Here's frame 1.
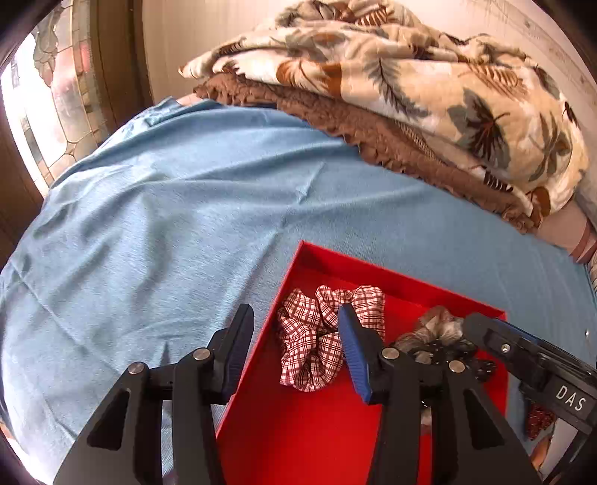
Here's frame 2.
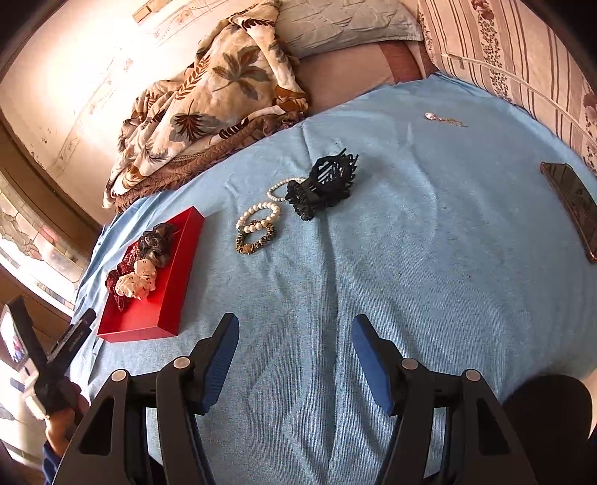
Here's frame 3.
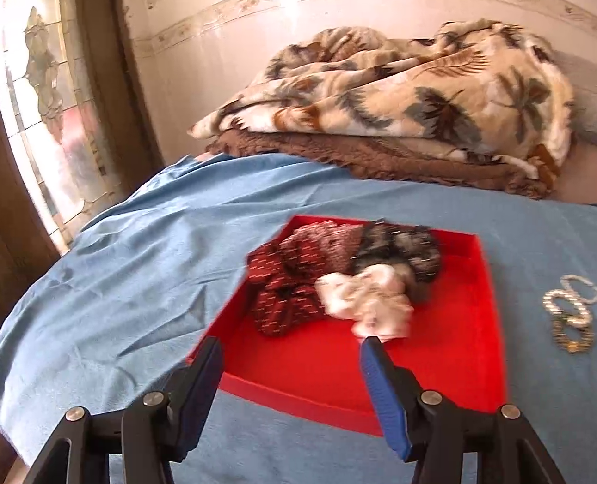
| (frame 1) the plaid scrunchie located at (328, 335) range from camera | 0.144 m. |
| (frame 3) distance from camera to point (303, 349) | 0.235 m. |
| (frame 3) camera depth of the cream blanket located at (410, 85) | 0.457 m. |
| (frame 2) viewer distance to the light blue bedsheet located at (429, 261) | 0.184 m. |
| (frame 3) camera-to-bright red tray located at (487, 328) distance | 0.200 m. |
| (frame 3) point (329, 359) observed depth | 0.222 m. |
